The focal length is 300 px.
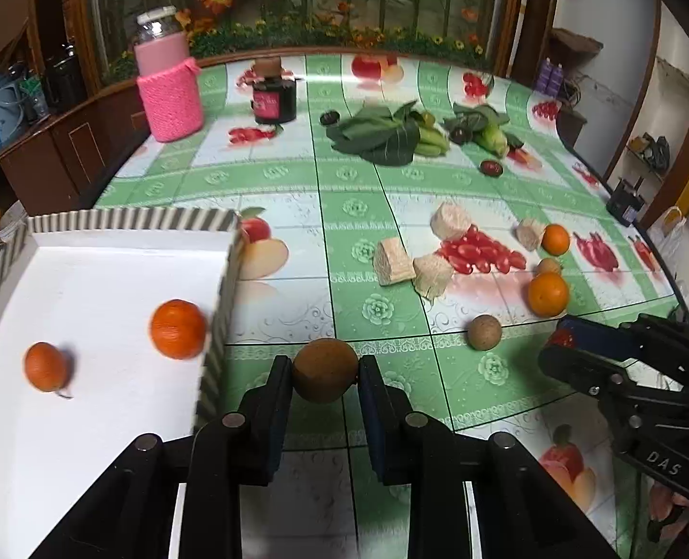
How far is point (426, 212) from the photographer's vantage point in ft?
0.806

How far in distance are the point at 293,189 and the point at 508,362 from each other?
0.713 feet

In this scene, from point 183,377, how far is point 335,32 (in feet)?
4.141

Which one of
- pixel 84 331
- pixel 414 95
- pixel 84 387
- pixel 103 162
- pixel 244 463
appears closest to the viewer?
pixel 244 463

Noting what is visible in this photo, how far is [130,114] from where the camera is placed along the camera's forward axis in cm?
84.4

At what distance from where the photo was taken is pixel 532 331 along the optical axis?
181mm

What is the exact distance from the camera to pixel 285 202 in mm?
237

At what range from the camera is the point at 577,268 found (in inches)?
9.06

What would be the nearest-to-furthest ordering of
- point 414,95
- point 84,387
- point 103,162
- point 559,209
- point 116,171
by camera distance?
1. point 84,387
2. point 116,171
3. point 559,209
4. point 414,95
5. point 103,162

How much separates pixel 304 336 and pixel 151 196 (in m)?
0.214

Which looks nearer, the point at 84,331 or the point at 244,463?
the point at 244,463

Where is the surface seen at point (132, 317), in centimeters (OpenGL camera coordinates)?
(-13.3, -2.4, -15.1)

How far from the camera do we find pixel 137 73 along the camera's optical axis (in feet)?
2.447

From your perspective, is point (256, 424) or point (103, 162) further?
point (103, 162)

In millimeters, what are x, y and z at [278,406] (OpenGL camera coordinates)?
(-20, -41, -87)

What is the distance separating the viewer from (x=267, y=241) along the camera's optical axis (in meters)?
0.209

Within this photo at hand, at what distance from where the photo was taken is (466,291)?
0.197m

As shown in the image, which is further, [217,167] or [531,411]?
[217,167]

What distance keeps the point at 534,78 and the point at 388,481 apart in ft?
5.646

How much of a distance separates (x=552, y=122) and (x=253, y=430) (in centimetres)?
74.7

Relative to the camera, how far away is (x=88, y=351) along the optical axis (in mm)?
130

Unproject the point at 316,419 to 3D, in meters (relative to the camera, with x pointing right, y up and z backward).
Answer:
(-0.013, -0.070, -0.137)

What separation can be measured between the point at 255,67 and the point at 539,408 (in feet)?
1.415
